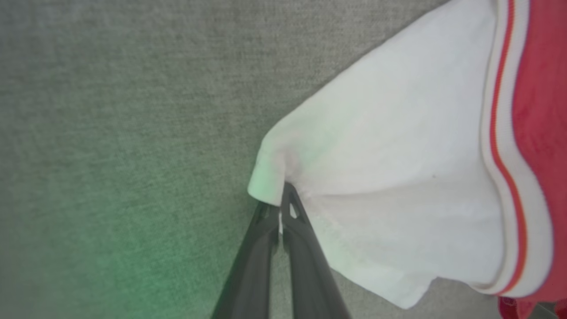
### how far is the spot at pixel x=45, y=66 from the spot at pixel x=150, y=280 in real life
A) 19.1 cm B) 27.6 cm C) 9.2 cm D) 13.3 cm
C)

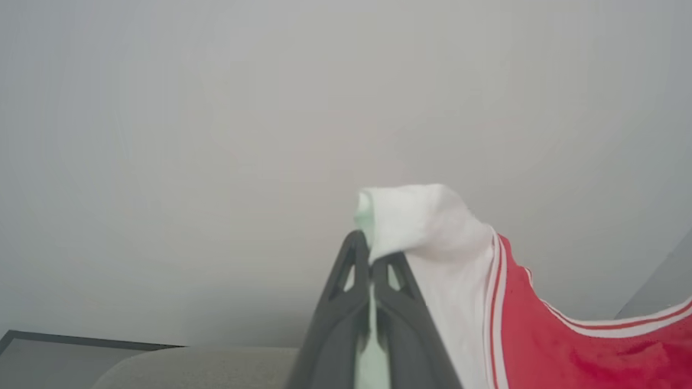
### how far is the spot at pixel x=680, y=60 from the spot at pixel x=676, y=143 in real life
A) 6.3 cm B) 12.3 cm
B)

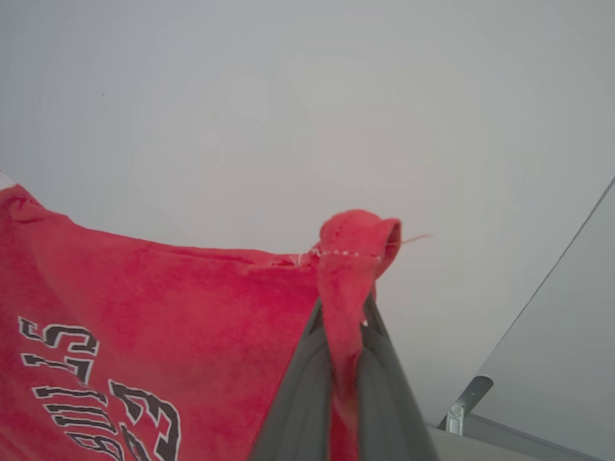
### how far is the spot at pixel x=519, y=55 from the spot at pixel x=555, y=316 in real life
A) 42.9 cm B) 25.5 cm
A)

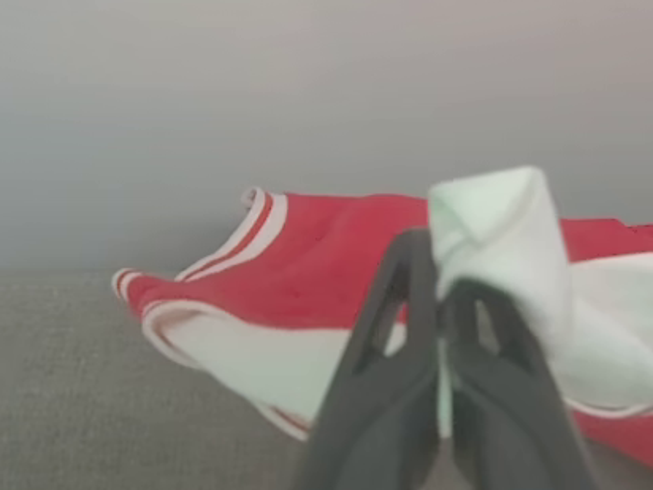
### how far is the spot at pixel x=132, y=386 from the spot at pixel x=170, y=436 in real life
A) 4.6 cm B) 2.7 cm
B)

